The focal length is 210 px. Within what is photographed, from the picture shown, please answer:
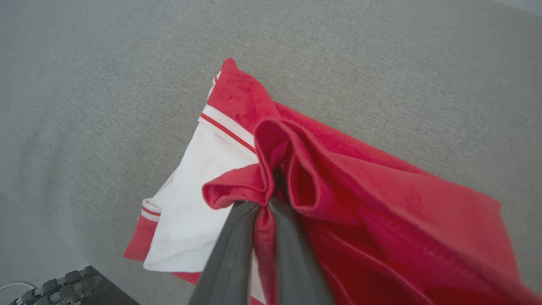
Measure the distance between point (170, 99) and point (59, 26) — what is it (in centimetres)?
24.8

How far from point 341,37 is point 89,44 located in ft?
1.00

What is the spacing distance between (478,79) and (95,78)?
1.322ft

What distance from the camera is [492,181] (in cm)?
15.9

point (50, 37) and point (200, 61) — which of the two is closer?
point (200, 61)

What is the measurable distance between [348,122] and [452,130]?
0.09m

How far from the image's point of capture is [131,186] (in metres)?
0.20

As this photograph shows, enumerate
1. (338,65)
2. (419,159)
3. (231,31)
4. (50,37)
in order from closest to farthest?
(419,159)
(338,65)
(231,31)
(50,37)

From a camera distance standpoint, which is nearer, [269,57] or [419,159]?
[419,159]

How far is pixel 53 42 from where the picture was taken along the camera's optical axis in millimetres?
267

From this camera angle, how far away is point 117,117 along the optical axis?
0.22m

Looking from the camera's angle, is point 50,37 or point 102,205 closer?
point 102,205

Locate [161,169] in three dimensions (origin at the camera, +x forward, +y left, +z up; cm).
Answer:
(19.8, 10.5, -0.1)

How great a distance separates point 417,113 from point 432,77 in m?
0.04

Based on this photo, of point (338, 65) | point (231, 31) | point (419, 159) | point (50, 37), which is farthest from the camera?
point (50, 37)

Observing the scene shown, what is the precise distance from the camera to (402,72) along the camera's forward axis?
19.4 centimetres

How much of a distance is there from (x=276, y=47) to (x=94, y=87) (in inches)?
8.32

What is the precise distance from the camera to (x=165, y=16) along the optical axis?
0.25 metres

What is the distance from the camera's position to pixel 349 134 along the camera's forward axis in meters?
0.18

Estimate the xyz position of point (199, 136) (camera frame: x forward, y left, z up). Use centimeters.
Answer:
(18.0, 6.2, 2.8)

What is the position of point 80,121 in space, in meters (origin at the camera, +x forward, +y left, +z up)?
(0.225, 0.213, 0.053)

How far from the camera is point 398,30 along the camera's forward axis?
21.3 cm

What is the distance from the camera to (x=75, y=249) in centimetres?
20.4
